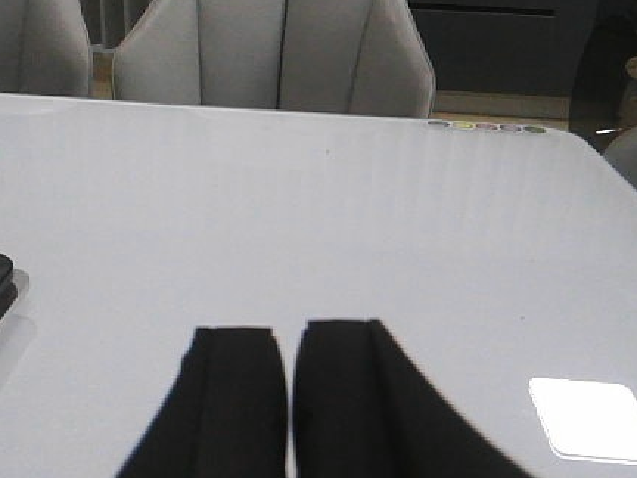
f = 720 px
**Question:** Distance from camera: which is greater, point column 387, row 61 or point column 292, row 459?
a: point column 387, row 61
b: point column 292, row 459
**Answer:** a: point column 387, row 61

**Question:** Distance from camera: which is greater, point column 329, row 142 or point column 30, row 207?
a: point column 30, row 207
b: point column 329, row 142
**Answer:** b: point column 329, row 142

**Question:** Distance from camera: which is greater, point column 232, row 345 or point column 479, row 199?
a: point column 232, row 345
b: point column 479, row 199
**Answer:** b: point column 479, row 199

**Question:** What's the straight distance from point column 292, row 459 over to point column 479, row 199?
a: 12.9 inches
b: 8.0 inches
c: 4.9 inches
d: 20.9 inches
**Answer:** d: 20.9 inches

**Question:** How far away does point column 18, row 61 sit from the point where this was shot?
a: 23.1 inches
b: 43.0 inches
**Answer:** b: 43.0 inches

